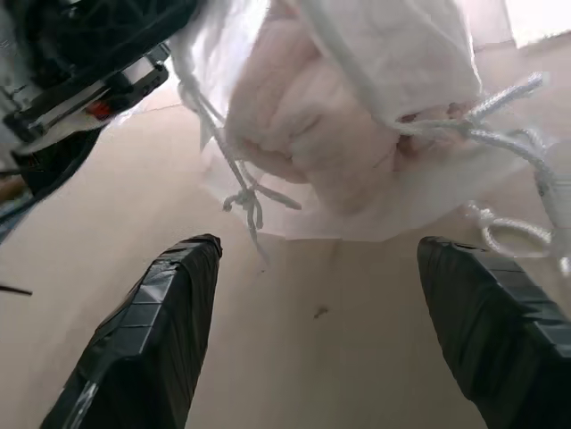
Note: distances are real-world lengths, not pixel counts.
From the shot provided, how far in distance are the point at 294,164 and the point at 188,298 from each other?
82mm

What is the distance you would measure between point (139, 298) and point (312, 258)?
0.421 ft

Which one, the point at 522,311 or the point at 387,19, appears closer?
the point at 522,311

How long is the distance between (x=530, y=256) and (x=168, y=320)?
0.126 metres

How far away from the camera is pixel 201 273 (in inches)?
3.21

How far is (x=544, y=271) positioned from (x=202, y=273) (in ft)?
0.377

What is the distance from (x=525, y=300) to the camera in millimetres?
62

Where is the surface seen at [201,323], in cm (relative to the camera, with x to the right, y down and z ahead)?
(-1.8, 2.4, 7.9)

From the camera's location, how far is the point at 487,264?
0.072 m

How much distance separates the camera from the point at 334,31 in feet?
0.329

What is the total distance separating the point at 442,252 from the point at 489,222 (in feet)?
0.221

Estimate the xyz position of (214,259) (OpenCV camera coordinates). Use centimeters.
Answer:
(-1.8, 1.2, 9.6)

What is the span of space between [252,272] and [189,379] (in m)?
0.129

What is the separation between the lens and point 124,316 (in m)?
0.060

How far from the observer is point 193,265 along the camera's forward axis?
0.078 meters

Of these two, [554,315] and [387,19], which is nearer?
[554,315]

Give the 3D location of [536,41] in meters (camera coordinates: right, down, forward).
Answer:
(0.139, -0.094, 0.190)

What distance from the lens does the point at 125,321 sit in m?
0.060

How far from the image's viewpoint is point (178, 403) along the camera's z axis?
0.065 metres

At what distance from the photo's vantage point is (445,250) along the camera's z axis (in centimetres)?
8.5
